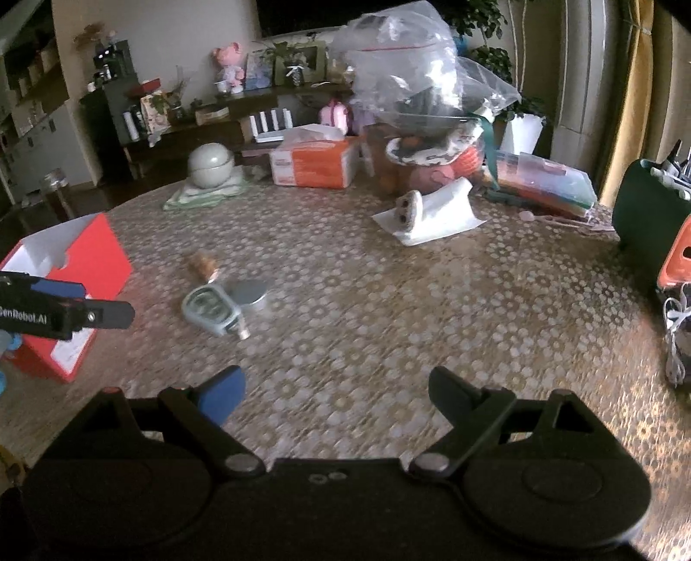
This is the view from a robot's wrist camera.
Q1. Compute the norm of the vector from the surface at (175, 287) to the surface at (308, 127). Give it in millimeters.
A1. Around 326 millimeters, point to point.

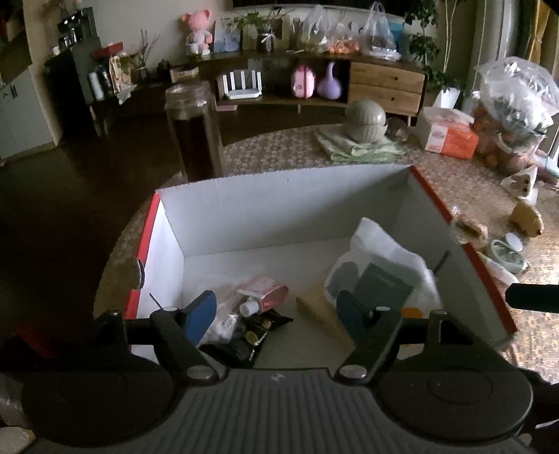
Q2. Compute the norm of the vector from the surface at (81, 234) to the surface at (220, 346). Give it in millimeters.
A2. Around 1318 millimeters, point to point.

